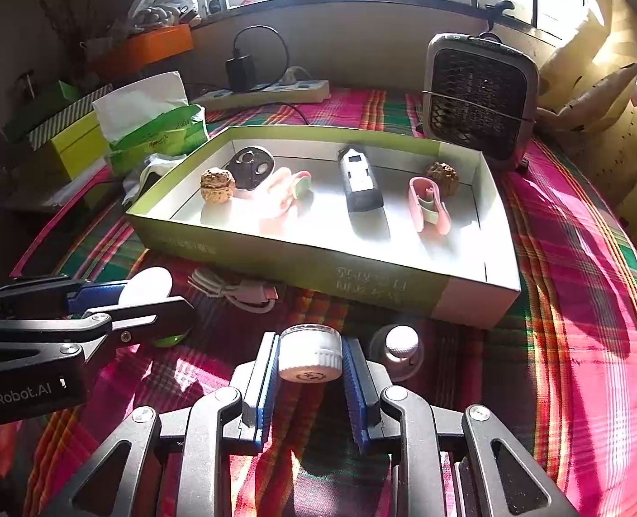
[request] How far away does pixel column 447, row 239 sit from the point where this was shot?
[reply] 17.1 centimeters
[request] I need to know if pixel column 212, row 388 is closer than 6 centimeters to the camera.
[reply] No
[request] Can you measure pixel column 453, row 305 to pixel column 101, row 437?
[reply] 19.9 centimeters
